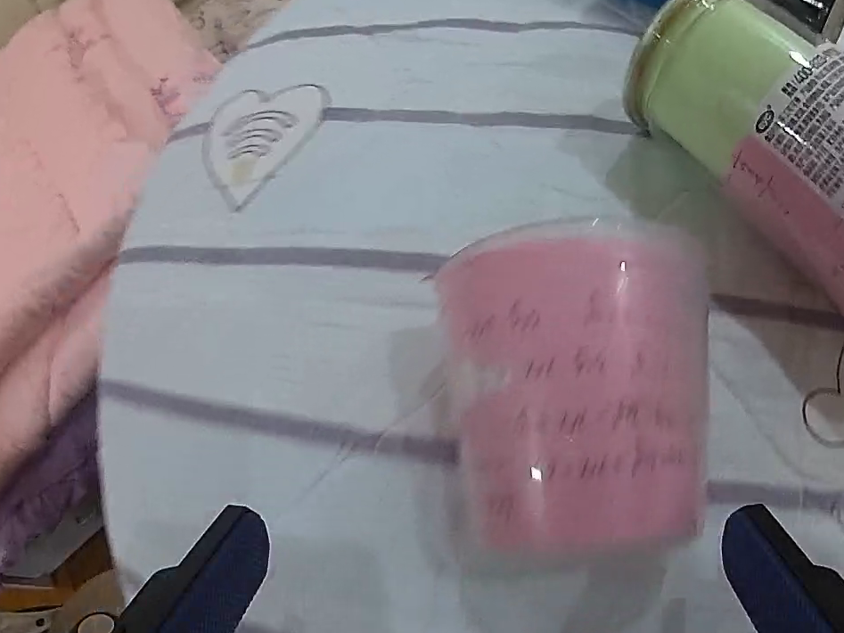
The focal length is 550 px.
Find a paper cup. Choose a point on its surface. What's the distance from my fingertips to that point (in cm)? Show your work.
Where the fingertips would meet: at (490, 495), depth ≈ 13.1 cm
Paper cup: at (575, 331), depth ≈ 10.7 cm
Forward = object depth − fingertip depth = 10.7 − 13.1 = -2.4 cm
Right of the fingertips ≈ 1.7 cm
Down from the fingertips ≈ -3.9 cm
Straight-line distance = √(forward² + right² + down²) = √((-2.4)² + 1.7² + (-3.9)²) = 4.9 cm
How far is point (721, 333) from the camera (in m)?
0.16
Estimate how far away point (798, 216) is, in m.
0.13
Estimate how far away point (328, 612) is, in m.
0.14
